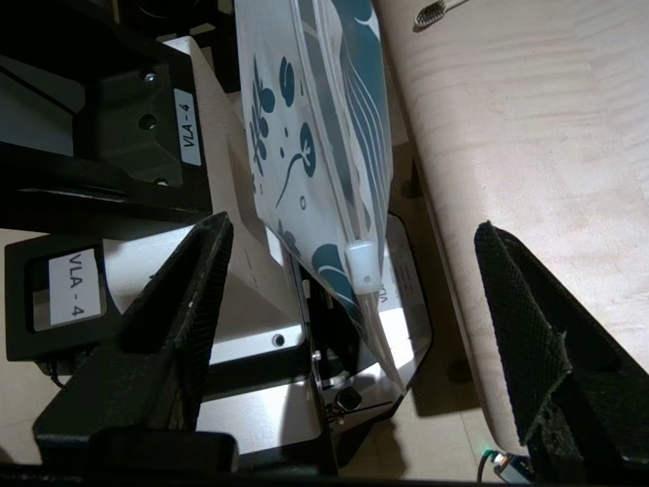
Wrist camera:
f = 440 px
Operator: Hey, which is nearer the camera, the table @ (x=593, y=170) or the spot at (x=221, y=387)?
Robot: The table @ (x=593, y=170).
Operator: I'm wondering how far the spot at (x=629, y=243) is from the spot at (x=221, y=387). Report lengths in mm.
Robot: 358 mm.
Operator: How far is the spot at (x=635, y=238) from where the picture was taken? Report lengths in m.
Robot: 0.301 m.
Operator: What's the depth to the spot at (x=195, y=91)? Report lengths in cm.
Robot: 22.5 cm.
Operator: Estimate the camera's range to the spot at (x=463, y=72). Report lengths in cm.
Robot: 35.4 cm.
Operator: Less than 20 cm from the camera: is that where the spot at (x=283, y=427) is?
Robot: No.
